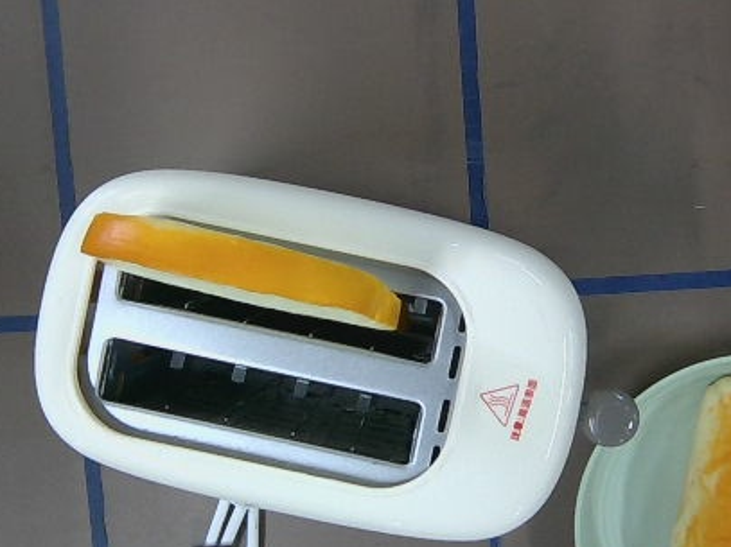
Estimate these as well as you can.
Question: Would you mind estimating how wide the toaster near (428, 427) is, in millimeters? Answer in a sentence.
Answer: To fit around the toaster near (428, 427), the fingers should spread 130 millimeters.

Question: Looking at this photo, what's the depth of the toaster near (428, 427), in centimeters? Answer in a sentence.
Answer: The toaster near (428, 427) sits 33.5 centimeters from the camera.

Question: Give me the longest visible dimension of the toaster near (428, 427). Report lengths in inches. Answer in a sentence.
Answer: Taking its longest dimension, the toaster near (428, 427) measures about 8.7 inches.

